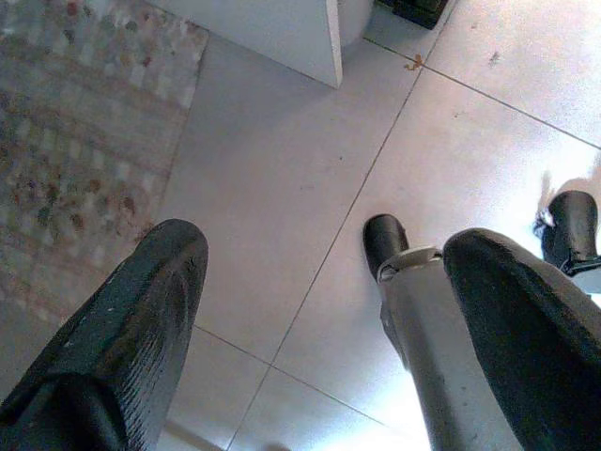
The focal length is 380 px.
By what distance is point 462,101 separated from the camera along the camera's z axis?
1.967 ft

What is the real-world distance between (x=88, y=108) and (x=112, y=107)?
4.7cm

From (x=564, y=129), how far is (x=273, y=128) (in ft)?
1.494

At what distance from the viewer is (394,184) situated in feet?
2.073

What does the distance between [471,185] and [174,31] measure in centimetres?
55.5

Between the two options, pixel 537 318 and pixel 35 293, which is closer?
pixel 537 318

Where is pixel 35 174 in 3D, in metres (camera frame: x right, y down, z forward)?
(-0.511, -0.095, 0.727)

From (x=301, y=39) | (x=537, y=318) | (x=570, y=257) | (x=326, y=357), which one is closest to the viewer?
(x=537, y=318)

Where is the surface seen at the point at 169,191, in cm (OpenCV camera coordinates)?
(-24.3, -6.0, 69.4)

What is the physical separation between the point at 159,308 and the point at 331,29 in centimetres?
36.1

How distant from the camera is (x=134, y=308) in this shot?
6.4 cm

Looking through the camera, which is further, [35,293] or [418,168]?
[35,293]

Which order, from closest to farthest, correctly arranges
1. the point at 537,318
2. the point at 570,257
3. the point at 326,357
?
the point at 537,318
the point at 570,257
the point at 326,357

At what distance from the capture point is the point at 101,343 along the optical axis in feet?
0.190

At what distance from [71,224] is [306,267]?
1.504 feet

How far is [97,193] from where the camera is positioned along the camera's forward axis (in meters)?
0.715

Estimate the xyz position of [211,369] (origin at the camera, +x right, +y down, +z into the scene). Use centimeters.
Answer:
(-17.6, 27.8, 73.2)

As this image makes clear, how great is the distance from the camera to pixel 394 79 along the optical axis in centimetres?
60.7

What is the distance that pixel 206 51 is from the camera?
64.3 cm

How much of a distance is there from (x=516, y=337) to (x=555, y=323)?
12 millimetres

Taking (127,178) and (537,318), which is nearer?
(537,318)

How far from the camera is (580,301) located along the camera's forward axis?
6.6 centimetres

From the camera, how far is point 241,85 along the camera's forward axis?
0.642 m
